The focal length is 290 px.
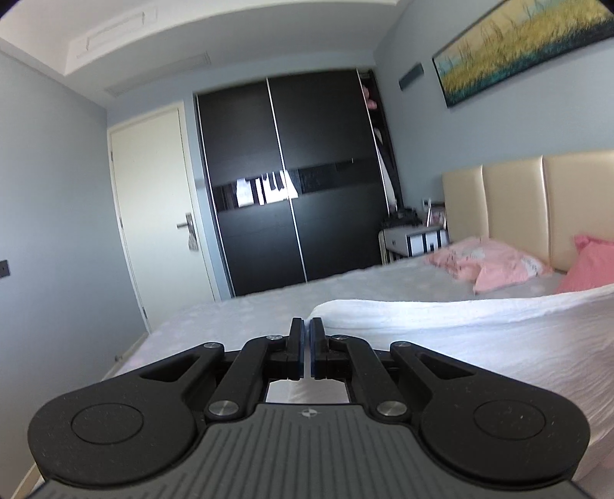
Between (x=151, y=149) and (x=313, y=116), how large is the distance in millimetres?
1567

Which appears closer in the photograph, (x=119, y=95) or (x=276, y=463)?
(x=276, y=463)

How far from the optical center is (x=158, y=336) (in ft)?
4.108

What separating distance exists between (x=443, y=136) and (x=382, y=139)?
934 mm

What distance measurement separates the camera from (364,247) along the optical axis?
105.42 inches

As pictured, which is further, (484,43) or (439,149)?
(439,149)

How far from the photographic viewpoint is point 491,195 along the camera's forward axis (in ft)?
4.474

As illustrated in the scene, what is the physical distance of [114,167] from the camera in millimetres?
2238

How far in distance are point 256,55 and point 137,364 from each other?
8.582 feet

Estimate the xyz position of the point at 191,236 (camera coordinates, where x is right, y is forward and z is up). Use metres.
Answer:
(-1.067, 2.444, 0.184)

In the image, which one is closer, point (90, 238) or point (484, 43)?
point (484, 43)

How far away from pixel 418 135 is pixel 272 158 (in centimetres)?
129.5

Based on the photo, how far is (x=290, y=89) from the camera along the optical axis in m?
2.391

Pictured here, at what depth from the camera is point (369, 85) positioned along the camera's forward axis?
8.359ft

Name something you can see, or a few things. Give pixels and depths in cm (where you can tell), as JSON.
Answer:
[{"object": "white door", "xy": [154, 207], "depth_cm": 236.0}, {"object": "white cloth", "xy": [480, 338]}, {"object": "black sliding wardrobe", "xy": [292, 184], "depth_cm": 253.9}, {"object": "framed painting", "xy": [530, 42]}]

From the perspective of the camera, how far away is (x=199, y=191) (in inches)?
94.64

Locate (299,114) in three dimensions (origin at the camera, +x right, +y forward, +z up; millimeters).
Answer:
(-98, 2448, 1319)

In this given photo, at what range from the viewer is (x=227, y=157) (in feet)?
7.947
